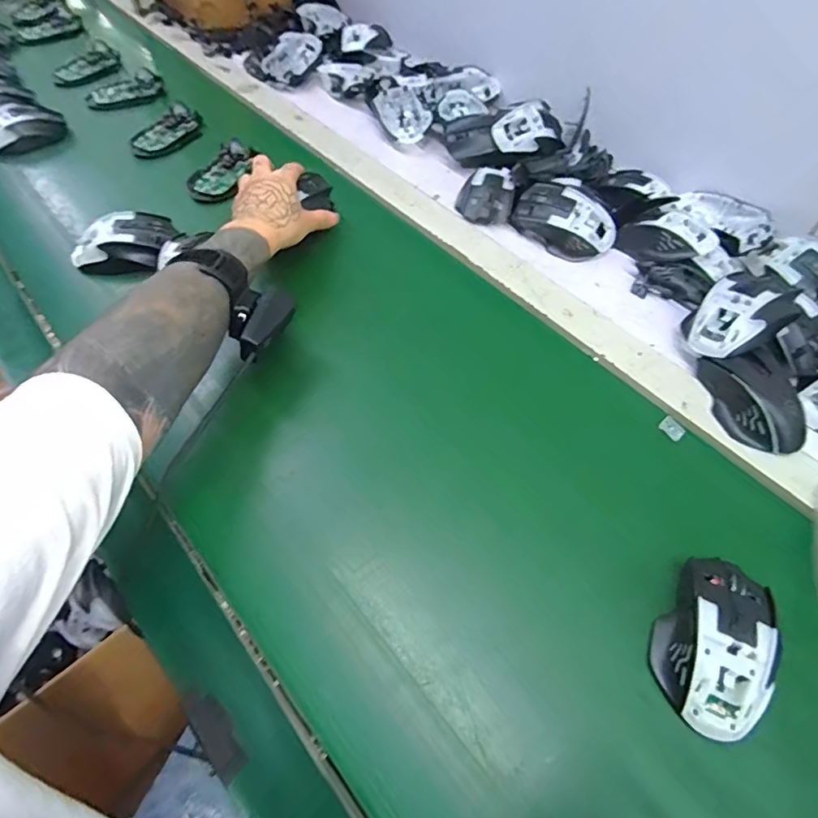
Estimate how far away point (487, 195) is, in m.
0.606
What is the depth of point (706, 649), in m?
0.324
